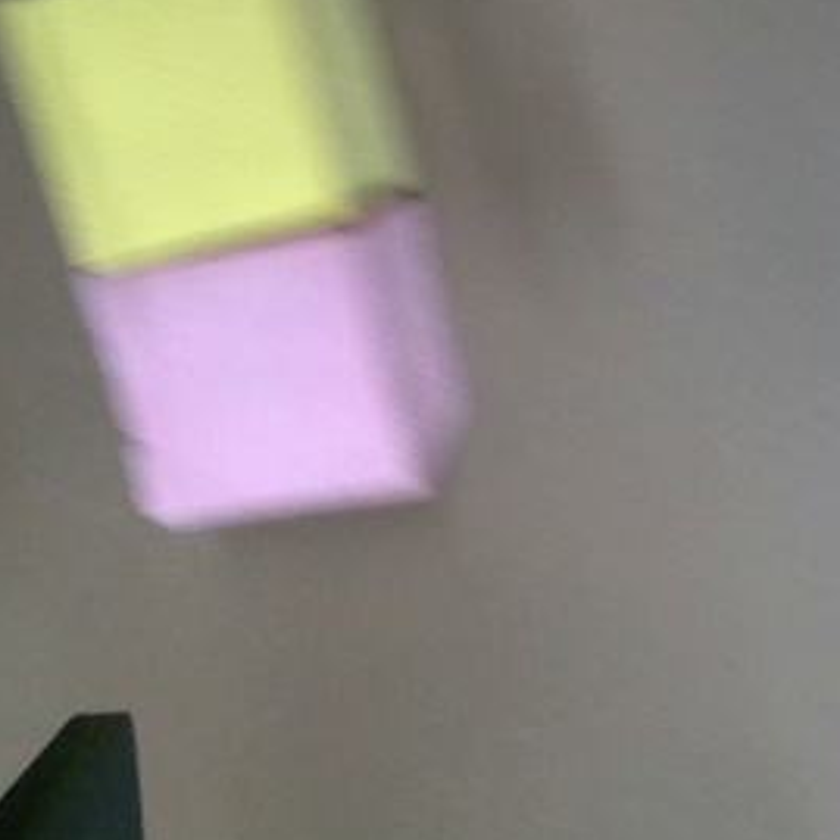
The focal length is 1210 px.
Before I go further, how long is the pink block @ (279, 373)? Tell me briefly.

3.5 in end to end.

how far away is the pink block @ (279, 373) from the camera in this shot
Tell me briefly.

Maybe 10.3 in.

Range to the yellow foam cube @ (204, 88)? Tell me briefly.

About 9.6 in from the camera.

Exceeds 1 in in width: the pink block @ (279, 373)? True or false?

true

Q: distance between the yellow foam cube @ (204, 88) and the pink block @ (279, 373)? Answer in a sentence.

I get 2.5 in.

